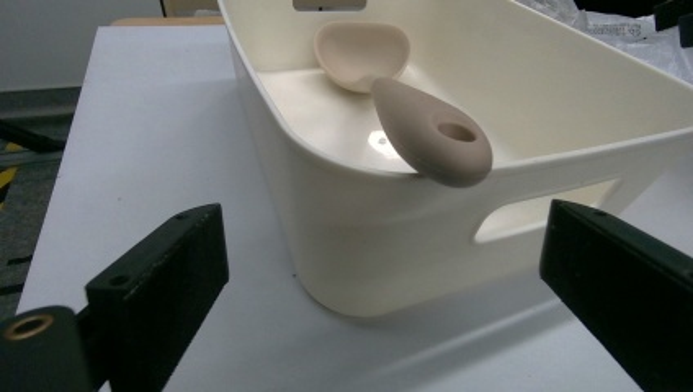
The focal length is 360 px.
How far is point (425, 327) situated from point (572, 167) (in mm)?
94

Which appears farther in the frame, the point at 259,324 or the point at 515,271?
the point at 515,271

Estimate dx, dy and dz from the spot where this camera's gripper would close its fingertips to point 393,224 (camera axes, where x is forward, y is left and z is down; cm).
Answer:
(0.1, -0.5, 0.2)

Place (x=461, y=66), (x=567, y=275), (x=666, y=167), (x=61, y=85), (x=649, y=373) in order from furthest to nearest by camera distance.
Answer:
(x=61, y=85) > (x=461, y=66) > (x=666, y=167) > (x=567, y=275) > (x=649, y=373)

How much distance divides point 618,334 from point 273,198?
17.1 cm

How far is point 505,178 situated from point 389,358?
0.09 meters

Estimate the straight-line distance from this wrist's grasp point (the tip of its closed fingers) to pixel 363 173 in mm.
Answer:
21

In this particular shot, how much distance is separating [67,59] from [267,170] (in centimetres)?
145.3

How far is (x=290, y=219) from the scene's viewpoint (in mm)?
152

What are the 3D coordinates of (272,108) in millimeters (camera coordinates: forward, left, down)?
(115, 24, -29)

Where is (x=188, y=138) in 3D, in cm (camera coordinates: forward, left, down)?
(25.3, 11.3, -4.2)

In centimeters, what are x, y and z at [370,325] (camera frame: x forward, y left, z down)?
(16.4, -1.1, 6.0)

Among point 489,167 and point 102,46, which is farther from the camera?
point 102,46

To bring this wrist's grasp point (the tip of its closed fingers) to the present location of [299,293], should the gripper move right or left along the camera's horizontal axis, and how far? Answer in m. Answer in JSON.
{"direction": "left", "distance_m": 0.033}

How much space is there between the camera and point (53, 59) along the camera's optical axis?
1.22m

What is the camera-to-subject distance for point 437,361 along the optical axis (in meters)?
0.16

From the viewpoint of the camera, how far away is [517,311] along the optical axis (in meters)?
0.18

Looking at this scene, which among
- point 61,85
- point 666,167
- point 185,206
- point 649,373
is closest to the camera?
point 649,373

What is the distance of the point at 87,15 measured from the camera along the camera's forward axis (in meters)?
1.17

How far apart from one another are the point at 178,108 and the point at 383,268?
0.742 feet

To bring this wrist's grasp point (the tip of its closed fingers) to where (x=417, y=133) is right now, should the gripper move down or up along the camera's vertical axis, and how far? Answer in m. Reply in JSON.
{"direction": "up", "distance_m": 0.023}

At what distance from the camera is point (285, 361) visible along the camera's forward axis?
149 millimetres

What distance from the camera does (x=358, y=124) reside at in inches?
11.17

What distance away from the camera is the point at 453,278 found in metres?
0.16

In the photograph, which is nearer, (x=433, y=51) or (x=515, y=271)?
(x=515, y=271)

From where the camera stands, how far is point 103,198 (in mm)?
203
